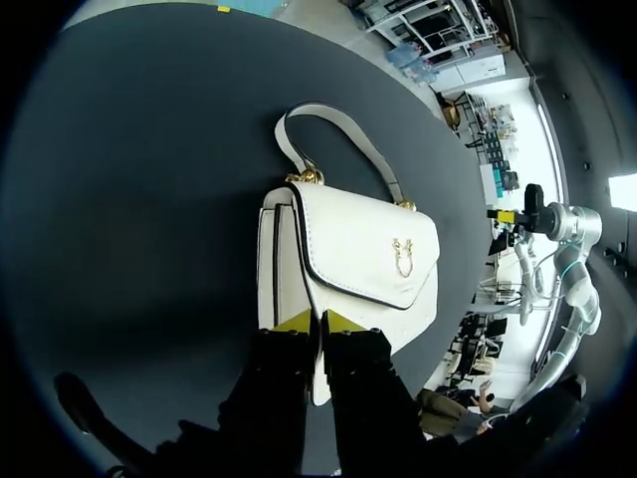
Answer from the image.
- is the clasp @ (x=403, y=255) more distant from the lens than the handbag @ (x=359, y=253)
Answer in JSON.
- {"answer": true}
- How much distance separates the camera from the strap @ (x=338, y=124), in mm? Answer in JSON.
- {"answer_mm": 207}
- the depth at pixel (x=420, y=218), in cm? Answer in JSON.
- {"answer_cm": 19.8}
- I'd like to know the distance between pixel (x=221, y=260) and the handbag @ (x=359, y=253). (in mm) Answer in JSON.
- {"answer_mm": 93}
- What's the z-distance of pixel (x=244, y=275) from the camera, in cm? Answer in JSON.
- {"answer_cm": 14.1}
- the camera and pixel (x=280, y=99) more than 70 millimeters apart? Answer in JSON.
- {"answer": true}
